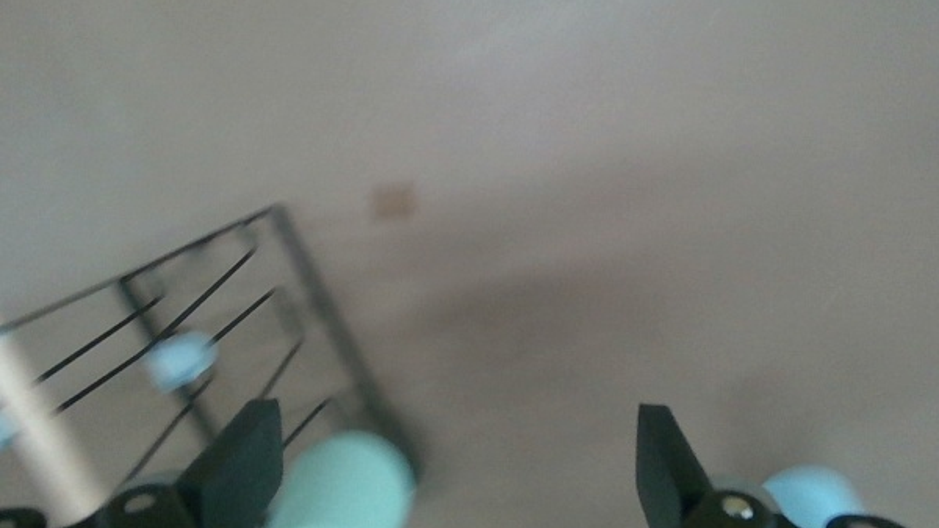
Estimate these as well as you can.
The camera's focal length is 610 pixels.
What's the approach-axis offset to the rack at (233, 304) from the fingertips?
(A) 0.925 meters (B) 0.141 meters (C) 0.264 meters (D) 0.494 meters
C
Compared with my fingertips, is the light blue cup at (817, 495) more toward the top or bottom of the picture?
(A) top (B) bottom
B
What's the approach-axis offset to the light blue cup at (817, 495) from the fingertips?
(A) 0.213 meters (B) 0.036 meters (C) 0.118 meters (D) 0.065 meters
A
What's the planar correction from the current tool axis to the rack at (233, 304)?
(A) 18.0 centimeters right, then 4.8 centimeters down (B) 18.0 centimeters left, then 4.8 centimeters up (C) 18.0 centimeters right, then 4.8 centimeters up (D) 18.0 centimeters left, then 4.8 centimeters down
D
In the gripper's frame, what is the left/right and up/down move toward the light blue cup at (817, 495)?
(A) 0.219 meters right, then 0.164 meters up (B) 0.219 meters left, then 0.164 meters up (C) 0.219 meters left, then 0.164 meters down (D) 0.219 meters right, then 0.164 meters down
D
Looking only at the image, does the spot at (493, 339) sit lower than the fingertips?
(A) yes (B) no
B
